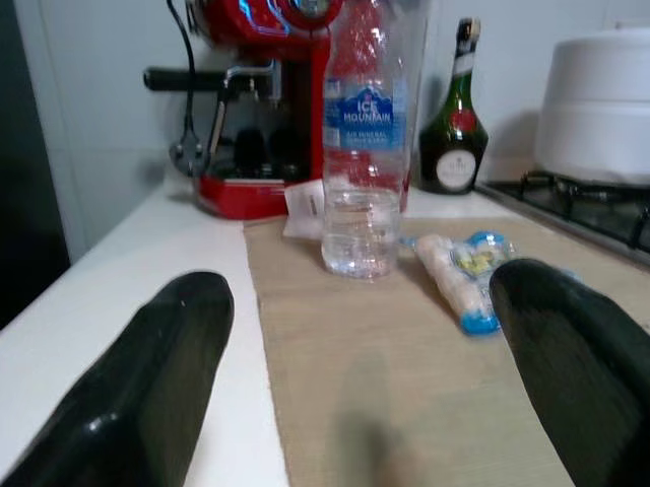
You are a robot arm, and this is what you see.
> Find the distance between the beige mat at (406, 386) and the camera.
21.2 centimeters
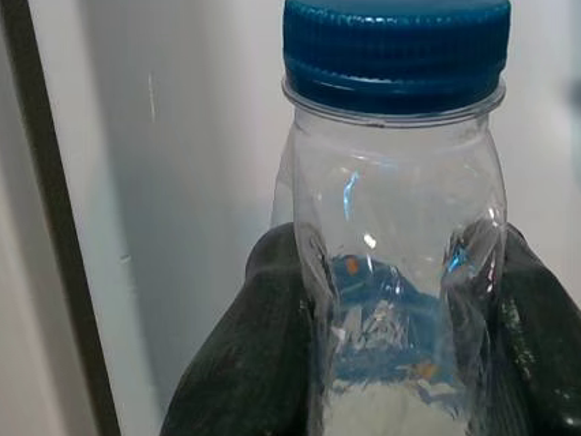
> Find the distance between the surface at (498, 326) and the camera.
6.9 centimeters
